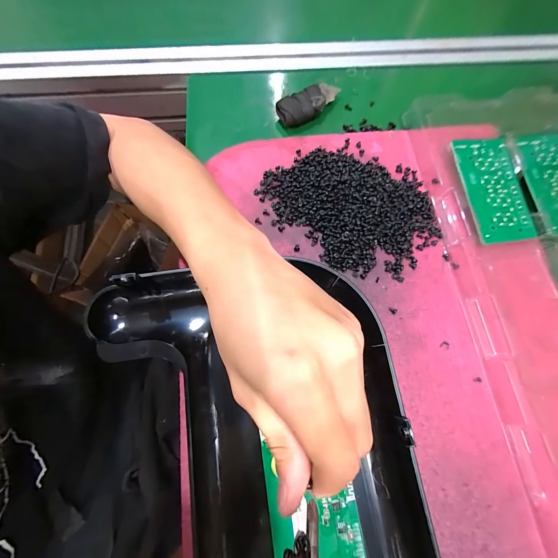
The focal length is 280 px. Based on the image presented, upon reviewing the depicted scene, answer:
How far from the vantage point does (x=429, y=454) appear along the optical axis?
0.209 metres

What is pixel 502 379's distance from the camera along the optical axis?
0.223 meters

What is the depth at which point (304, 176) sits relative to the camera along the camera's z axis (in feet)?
0.865

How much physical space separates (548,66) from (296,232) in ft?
1.210

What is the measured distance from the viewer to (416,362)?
0.744ft

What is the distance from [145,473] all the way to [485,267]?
0.432 m

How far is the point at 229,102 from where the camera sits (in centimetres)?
29.7

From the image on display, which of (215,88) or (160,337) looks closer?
(160,337)

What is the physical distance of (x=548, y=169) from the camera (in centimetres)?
27.0

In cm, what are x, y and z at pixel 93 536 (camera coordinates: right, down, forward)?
(-21.9, 30.5, 32.9)

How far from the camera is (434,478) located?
204 millimetres

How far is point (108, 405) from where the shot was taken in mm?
338

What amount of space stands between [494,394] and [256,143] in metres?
0.306

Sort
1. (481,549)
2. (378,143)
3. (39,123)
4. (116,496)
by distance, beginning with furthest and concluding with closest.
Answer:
(116,496), (378,143), (39,123), (481,549)

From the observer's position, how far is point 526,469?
0.681ft

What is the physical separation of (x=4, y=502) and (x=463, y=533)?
0.360 metres

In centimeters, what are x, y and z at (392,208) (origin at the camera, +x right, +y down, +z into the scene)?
(10.3, -6.5, 25.3)

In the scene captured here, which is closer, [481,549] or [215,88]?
[481,549]

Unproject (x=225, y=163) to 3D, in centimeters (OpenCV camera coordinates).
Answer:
(-5.2, -11.3, 27.3)

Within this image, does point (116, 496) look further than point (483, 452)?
Yes

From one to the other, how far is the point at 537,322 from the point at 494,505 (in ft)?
0.481

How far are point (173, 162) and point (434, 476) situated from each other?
30.7 cm

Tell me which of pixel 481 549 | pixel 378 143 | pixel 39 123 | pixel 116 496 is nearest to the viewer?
pixel 481 549
